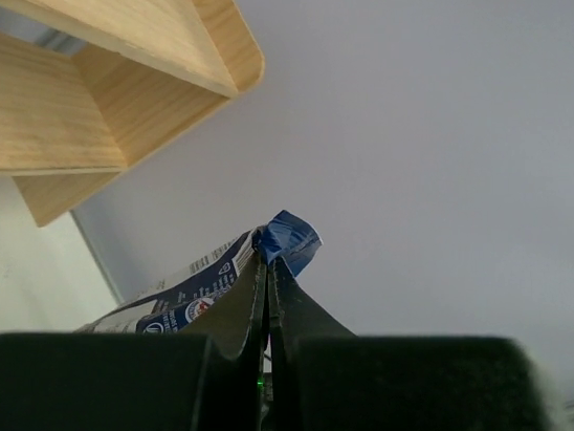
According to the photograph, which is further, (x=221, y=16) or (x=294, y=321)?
(x=221, y=16)

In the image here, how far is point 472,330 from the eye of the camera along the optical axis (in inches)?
27.73

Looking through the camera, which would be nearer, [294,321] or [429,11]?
[294,321]

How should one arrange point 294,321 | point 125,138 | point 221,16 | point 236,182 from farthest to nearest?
point 236,182, point 125,138, point 221,16, point 294,321

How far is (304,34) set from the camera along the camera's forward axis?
699mm

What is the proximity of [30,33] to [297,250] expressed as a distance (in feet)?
2.819

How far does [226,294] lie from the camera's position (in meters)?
0.105

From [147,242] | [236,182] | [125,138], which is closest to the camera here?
[125,138]

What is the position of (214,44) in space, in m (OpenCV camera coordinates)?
(-0.103, -0.240, 0.568)

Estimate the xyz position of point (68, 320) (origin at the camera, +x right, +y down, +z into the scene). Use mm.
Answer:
(-360, 172, 657)

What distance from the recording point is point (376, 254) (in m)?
0.723

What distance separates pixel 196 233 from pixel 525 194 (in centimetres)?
57.8

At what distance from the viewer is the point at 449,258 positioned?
0.696 metres

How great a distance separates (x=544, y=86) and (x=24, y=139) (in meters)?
0.725

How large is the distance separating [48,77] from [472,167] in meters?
0.654

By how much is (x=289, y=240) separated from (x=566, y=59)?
2.198ft

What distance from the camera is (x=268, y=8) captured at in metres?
0.708

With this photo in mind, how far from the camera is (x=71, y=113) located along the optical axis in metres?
0.566

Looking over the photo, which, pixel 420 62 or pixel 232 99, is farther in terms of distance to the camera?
pixel 420 62

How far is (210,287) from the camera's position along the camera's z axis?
163mm

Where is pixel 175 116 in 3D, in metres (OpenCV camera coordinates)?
(-0.166, -0.147, 0.601)

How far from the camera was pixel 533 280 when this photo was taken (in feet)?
2.194

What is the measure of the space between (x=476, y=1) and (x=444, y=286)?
1.502 feet
